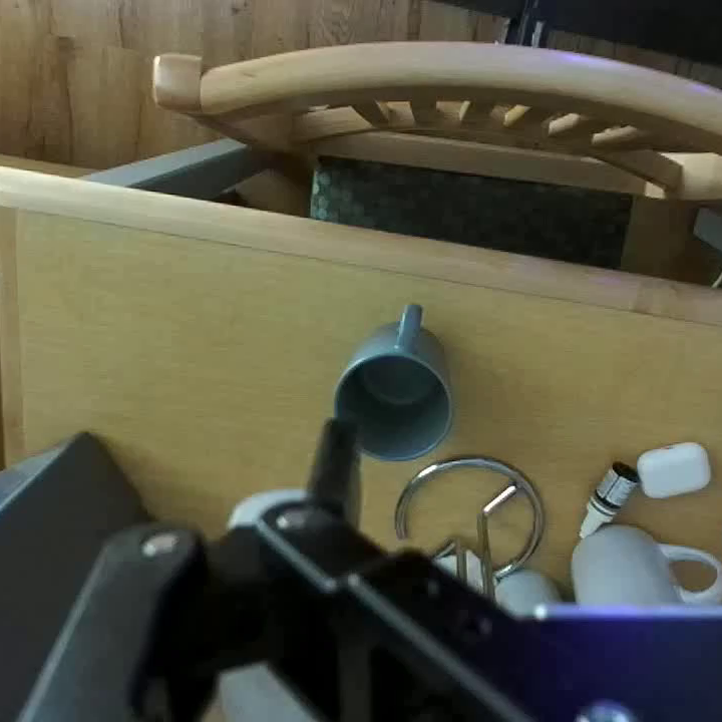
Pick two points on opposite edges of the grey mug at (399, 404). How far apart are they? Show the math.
Real size ~ 9.6 cm
Endpoints: (368, 341), (424, 454)
Size in the image = sqrt((424 - 368)**2 + (454 - 341)**2) = 126 px
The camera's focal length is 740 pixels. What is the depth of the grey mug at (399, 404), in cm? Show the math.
Distance from the camera = focal length * real size / size in the image = 740 * 9.6 / 126 = 56.4 cm
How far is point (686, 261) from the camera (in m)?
1.317
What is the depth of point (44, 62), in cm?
131.2
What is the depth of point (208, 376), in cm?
63.4
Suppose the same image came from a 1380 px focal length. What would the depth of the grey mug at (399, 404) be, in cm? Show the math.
Distance from the camera = focal length * real size / size in the image = 1380 * 9.6 / 126 = 105.1 cm
